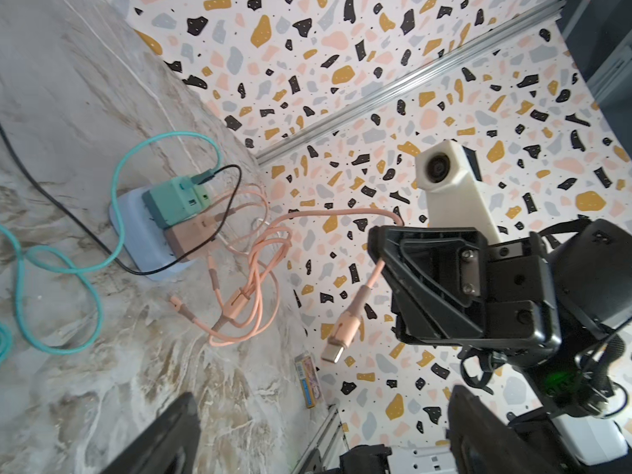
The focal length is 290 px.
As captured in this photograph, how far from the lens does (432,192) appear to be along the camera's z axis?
230 mm

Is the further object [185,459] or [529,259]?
[529,259]

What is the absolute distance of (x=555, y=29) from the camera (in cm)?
83.4

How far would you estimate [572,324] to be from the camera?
20.7 cm

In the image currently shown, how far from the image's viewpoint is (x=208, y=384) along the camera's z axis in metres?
0.345

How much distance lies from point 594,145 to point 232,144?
96.2 cm

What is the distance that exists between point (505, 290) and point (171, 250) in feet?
1.044

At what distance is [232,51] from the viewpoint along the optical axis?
619mm

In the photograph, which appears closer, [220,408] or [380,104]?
[220,408]

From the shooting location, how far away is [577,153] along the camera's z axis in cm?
77.1

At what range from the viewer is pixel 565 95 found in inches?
31.55

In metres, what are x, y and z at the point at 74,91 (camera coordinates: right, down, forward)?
(-0.265, -0.150, 0.320)

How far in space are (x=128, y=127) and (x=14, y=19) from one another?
124 millimetres

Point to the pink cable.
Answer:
[357,304]

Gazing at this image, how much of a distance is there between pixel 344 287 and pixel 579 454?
0.590m

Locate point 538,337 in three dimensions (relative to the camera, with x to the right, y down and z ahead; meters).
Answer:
(0.115, 0.049, 0.146)

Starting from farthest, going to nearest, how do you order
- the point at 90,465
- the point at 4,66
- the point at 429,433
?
the point at 429,433, the point at 4,66, the point at 90,465

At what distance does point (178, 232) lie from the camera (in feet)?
1.042
